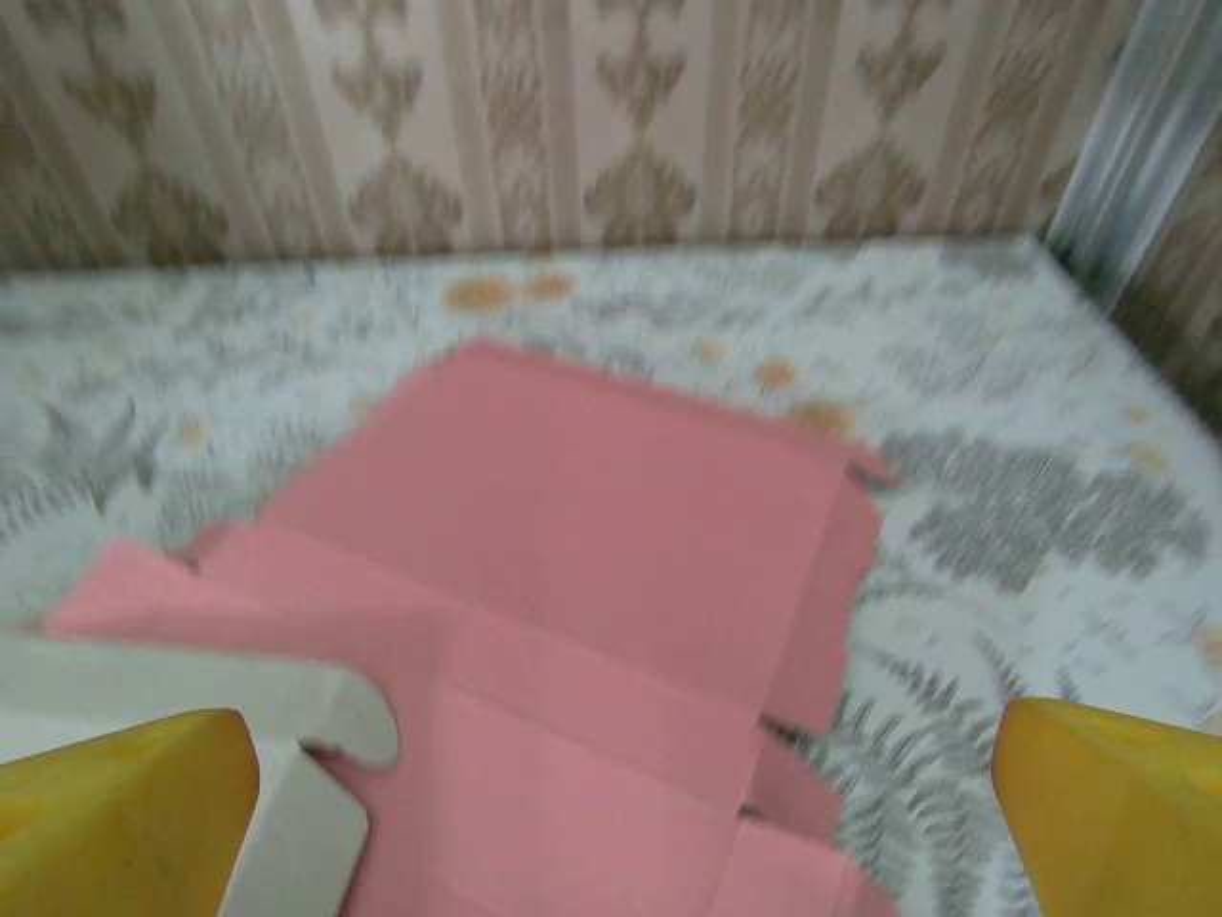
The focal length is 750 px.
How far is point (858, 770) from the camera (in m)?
0.232
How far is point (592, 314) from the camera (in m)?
0.412
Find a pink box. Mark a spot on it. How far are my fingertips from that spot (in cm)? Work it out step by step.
Where the fingertips would meet: at (626, 742), depth ≈ 9.3 cm
Pink box: at (573, 554), depth ≈ 26.1 cm
Forward = object depth − fingertip depth = 26.1 − 9.3 = 16.8 cm
Right of the fingertips ≈ -1.6 cm
Down from the fingertips ≈ -0.2 cm
Total distance = √(forward² + right² + down²) = √(16.8² + (-1.6)² + (-0.2)²) = 16.9 cm
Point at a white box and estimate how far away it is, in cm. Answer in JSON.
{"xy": [249, 696], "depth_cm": 21.6}
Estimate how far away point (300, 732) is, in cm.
20.4
